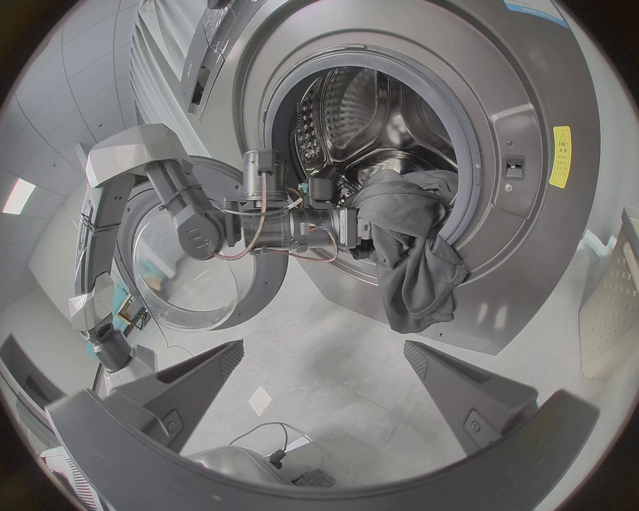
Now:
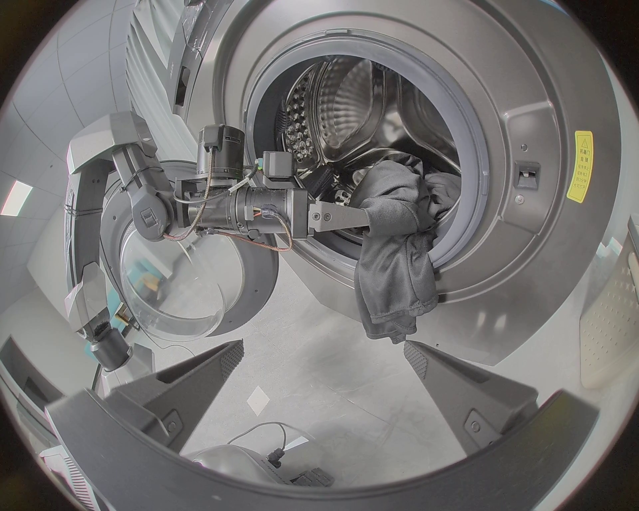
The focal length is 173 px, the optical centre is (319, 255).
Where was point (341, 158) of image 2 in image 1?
[347, 158]
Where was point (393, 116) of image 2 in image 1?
[397, 118]
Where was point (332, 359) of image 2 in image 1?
[338, 352]
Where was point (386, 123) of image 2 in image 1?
[389, 125]
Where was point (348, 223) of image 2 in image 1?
moved
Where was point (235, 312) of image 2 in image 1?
[245, 303]
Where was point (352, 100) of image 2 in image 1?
[357, 103]
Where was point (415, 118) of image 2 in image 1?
[417, 121]
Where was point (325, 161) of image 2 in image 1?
[331, 160]
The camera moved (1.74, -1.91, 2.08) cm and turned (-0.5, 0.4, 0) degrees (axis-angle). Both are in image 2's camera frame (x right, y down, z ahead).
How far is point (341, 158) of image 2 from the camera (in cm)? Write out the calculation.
In image 1: (347, 158)
Lens distortion: too large to triangulate
Depth ≈ 48.4 cm
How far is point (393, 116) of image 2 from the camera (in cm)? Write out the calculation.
In image 1: (397, 118)
Lens distortion: too large to triangulate
Depth ≈ 29.7 cm
